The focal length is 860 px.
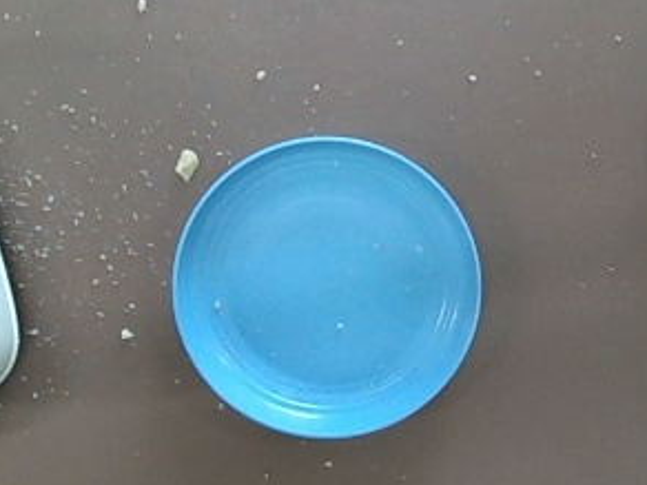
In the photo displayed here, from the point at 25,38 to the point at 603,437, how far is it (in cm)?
46.8

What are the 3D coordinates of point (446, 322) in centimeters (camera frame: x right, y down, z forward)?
(8.1, 5.2, 56.3)

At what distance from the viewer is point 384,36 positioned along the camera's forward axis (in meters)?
0.55

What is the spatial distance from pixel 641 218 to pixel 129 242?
34.0cm

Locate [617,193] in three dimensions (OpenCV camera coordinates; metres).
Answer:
(0.195, -0.032, 0.561)

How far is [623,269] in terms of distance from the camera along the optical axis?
56.9cm

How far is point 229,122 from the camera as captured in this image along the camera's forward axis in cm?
55.9

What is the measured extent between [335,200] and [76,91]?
18.1cm

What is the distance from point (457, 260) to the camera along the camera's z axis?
0.56m

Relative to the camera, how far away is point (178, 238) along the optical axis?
57.2 centimetres

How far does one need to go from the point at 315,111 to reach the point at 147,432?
247 millimetres

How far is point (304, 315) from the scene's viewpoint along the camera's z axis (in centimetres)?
57.3

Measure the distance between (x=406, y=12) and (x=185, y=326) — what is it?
247 millimetres

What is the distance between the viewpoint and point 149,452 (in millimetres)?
597

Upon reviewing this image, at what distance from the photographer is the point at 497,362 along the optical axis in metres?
0.58

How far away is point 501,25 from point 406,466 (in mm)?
304

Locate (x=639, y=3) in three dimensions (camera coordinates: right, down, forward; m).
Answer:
(0.204, -0.155, 0.541)

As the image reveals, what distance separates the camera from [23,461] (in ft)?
1.97
